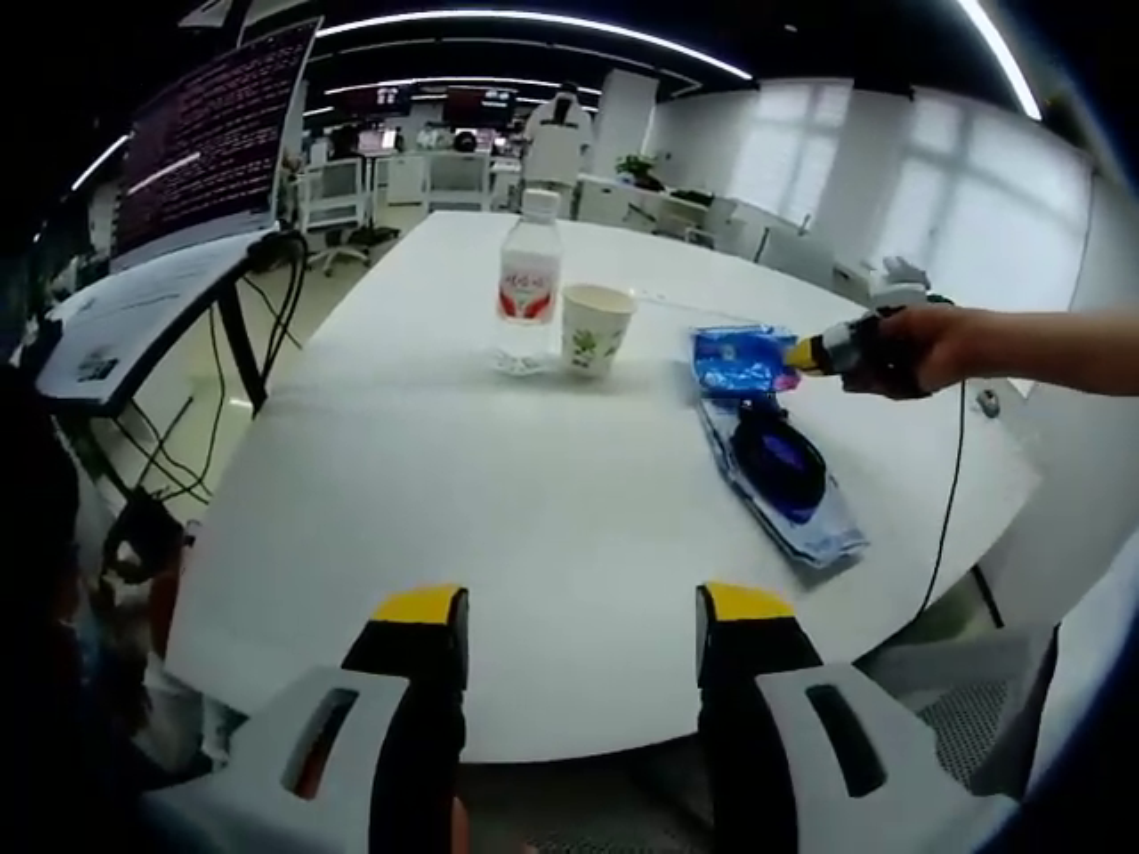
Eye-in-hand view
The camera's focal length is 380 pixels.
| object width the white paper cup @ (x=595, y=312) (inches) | 2.4 |
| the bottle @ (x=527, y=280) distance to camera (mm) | 302 |
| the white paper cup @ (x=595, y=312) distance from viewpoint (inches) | 13.1 |
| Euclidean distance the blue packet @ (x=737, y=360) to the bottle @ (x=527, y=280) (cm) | 24.0 |
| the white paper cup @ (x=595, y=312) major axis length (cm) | 9.2 |
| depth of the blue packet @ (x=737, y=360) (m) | 0.388 |
